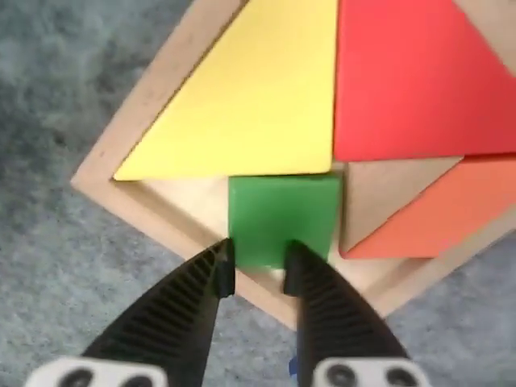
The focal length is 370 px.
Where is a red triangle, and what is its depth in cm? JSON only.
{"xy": [411, 81], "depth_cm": 10.1}
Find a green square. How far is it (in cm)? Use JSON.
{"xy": [282, 213], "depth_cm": 11.9}
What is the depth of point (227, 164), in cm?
11.4
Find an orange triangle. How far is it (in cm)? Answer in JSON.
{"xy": [435, 218], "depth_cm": 12.1}
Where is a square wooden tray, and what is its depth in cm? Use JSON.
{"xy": [143, 106], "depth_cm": 10.8}
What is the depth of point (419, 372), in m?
0.074
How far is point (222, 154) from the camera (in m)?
0.113
